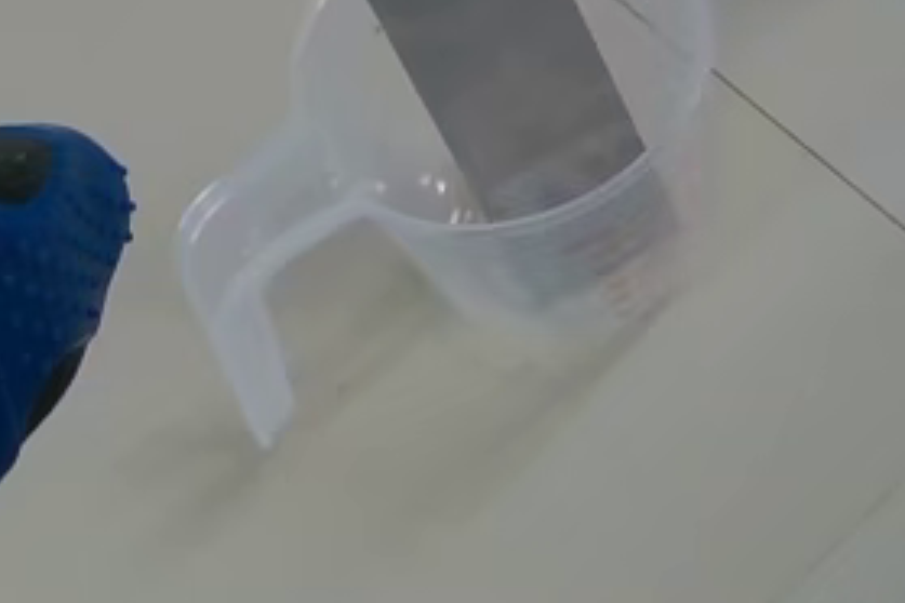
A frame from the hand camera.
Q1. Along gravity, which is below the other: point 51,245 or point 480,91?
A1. Of point 51,245 and point 480,91, point 480,91 is lower.

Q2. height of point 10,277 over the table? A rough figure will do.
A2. Relative to the table, the height of point 10,277 is 23 centimetres.

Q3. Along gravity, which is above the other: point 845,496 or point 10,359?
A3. Of point 845,496 and point 10,359, point 10,359 is higher.

